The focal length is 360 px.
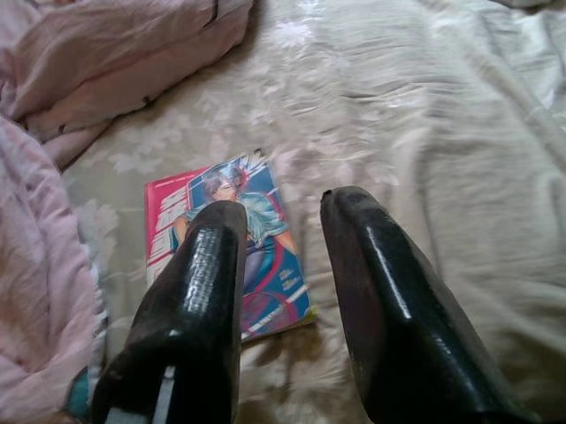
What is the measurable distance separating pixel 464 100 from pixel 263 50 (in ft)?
0.950

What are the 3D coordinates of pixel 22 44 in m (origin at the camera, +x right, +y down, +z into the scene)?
(-0.317, -0.200, 0.426)

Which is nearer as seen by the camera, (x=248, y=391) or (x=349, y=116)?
(x=248, y=391)

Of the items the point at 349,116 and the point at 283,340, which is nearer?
the point at 283,340

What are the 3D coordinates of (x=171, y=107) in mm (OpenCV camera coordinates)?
(-150, -136, 473)

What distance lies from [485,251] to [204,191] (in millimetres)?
281

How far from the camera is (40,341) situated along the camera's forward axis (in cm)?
29.1

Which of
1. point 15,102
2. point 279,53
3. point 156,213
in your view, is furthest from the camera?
point 279,53

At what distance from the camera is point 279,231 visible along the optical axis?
336mm

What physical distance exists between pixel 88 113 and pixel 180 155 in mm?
140

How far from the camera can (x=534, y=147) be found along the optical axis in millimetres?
370

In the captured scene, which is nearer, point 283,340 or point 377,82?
point 283,340

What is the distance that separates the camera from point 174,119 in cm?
46.0

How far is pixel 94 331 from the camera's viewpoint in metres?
0.294

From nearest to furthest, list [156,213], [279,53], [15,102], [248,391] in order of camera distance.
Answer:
[248,391]
[156,213]
[15,102]
[279,53]

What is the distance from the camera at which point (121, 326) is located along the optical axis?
1.016 ft

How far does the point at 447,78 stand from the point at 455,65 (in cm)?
2.8

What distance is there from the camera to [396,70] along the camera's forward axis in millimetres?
464

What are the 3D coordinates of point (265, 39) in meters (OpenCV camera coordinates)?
(-0.025, -0.260, 0.537)

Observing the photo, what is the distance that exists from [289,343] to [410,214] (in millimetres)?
168

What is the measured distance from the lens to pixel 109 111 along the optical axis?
45.5 centimetres

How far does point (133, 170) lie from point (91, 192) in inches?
2.02

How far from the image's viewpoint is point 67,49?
42.2 centimetres
